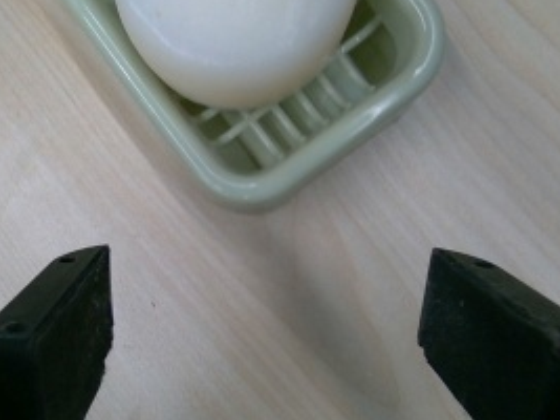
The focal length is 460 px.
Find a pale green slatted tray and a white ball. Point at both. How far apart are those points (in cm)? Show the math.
Pale green slatted tray: at (254, 152), depth ≈ 15.7 cm
White ball: at (235, 45), depth ≈ 11.4 cm
Difference in the image plane ≈ 2.0 cm
Depth difference = 15.7 - 11.4 = 4.3 cm
Distance = √(difference in the image plane² + depth difference²) = √(2.0² + 4.3²) = 4.7 cm
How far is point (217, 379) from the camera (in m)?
0.17
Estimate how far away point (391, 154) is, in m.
0.16
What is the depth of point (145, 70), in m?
0.13
